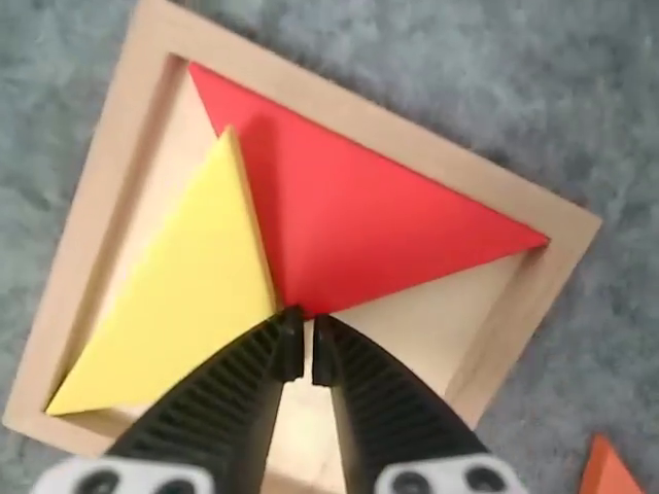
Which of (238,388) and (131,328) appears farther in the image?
(131,328)

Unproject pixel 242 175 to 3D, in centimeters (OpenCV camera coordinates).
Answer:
(-2.0, -1.6, 11.3)

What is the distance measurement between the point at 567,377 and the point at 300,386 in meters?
0.08

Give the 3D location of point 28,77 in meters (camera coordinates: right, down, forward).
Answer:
(-0.075, -0.041, 0.118)

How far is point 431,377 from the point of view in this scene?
136 millimetres

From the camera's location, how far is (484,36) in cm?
11.5

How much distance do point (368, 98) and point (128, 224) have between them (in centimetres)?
7.1

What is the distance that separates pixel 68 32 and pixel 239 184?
0.06 meters

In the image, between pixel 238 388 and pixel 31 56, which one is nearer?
pixel 238 388

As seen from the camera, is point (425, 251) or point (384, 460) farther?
point (425, 251)

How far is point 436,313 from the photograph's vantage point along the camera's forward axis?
13.1 cm

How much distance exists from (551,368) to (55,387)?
0.14 m

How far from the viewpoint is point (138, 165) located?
0.12m

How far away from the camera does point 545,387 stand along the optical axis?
0.14 metres

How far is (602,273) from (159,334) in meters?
0.12

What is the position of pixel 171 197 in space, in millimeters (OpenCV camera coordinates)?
(-40, -12, 123)

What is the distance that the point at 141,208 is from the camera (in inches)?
4.86

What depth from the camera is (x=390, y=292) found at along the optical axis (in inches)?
4.86

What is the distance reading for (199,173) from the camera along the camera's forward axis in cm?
11.1

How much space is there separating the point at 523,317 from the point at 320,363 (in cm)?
5.6

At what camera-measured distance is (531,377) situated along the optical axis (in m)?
0.14
